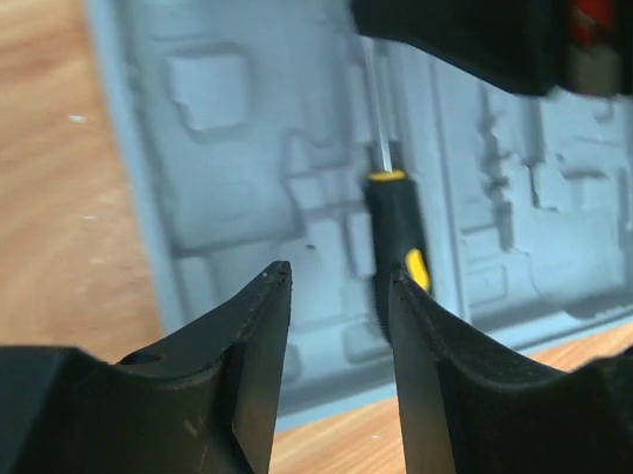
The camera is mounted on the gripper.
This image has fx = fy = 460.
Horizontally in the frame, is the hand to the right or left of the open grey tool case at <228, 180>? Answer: right
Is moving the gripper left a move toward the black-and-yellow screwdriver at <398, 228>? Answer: no
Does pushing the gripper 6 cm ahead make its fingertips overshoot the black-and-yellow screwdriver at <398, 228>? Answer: yes
